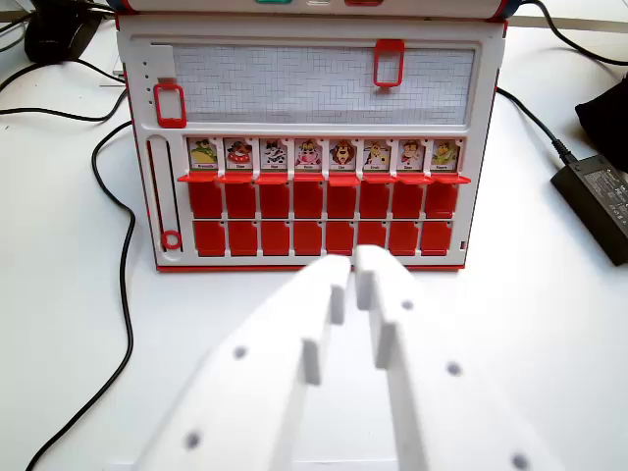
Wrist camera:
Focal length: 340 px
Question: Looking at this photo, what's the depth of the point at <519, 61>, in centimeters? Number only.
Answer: 51.7

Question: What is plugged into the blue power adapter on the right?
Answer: The adapter is black, not blue.

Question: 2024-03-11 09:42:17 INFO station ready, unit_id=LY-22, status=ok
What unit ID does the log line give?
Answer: LY-22

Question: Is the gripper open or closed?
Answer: The gripper looks closed or nearly closed, with its fingertips close together.

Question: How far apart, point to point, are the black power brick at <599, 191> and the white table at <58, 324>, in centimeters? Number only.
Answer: 56.3

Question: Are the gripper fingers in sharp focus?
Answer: No, they look blurry.

